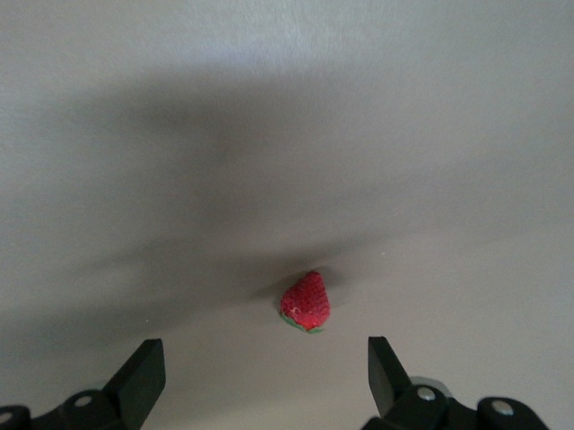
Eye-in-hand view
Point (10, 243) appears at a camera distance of 19.6 centimetres.
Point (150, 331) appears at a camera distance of 23.3 centimetres.
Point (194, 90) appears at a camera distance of 17.2 centimetres.
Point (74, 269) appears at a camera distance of 20.6 centimetres.
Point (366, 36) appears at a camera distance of 16.7 centimetres.
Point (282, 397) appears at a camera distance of 26.2 centimetres.
